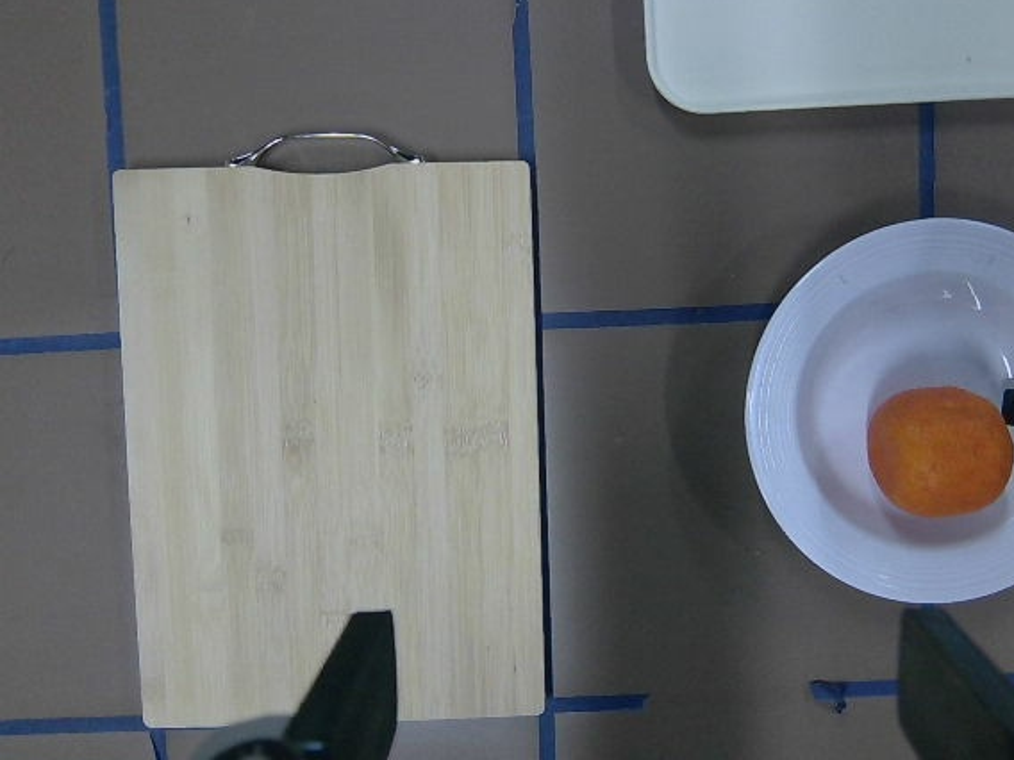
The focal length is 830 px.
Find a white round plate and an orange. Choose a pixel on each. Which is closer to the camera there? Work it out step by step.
White round plate: at (961, 304), depth ~ 48.7 cm
Orange: at (941, 452), depth ~ 43.9 cm
Depths: 43.9 < 48.7
Closer to the camera: orange
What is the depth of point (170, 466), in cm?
49.3
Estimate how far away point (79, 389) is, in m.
0.493
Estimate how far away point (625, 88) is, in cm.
49.0
